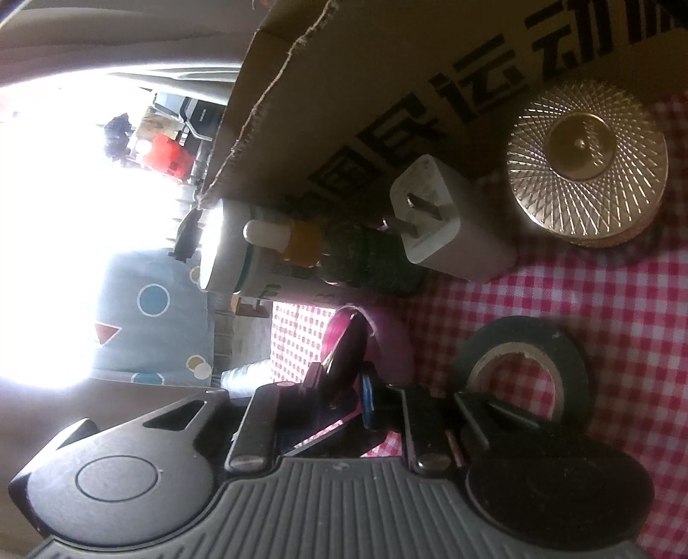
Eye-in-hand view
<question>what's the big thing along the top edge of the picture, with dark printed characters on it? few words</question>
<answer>brown cardboard box</answer>
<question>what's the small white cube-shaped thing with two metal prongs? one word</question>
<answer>charger</answer>
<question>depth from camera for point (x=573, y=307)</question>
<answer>10.1 cm</answer>
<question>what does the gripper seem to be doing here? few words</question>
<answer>reaching for something on the table</answer>
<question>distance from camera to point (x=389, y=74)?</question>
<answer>8.5 cm</answer>
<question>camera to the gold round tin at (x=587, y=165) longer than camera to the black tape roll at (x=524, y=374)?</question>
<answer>no</answer>
